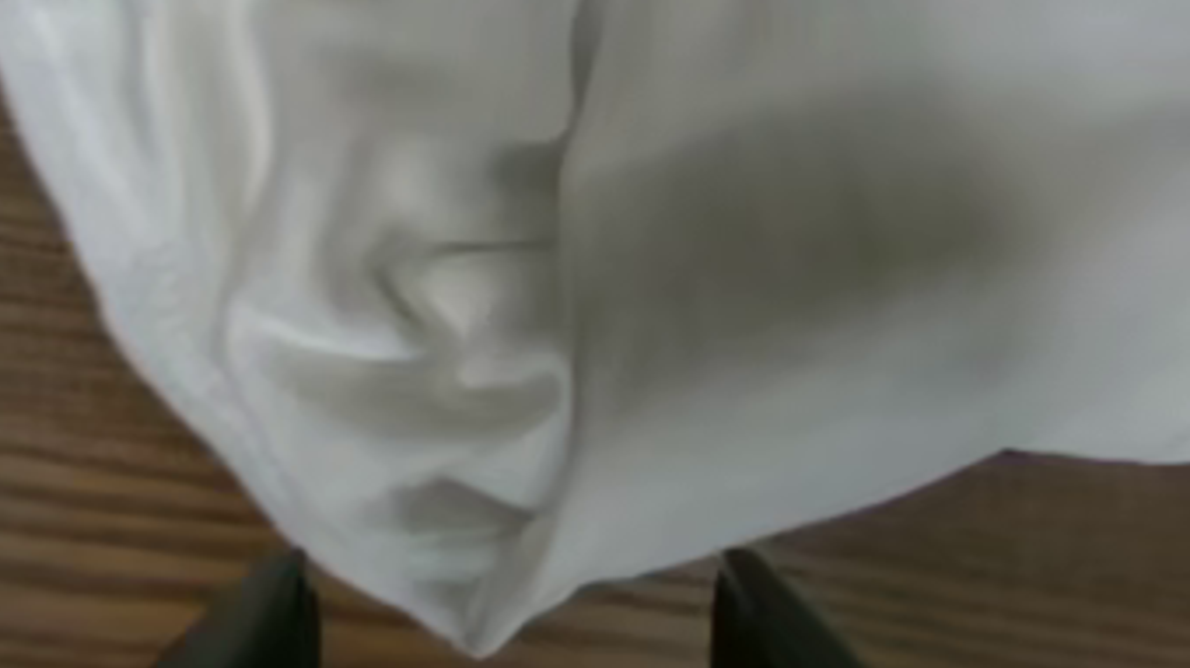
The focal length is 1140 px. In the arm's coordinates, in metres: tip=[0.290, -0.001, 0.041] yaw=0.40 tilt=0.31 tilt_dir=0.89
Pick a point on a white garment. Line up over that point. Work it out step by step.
White garment: at (806, 29)
Where the gripper would land: (408, 362)
Gap right in the image ≈ 0.056 m
Gap up in the image ≈ 0.038 m
Image right, in the arm's axes = (cos(yaw), sin(yaw)) = (cos(0.40), sin(0.40)) = (0.921, 0.389)
Image up, in the arm's axes = (-sin(yaw), cos(yaw)) = (-0.389, 0.921)
Move = gap right · image right + gap up · image up = 0.056 · (0.921, 0.389) + 0.038 · (-0.389, 0.921) = (0.037, 0.057) m
Target = tip + move = (0.290, -0.001) + (0.037, 0.057) = (0.327, 0.056) m
Length of the move = √(0.037² + 0.057²) = 0.068 m
Lined up before the move (within 0.02 m)? 0.068 ≥ 0.02, so no
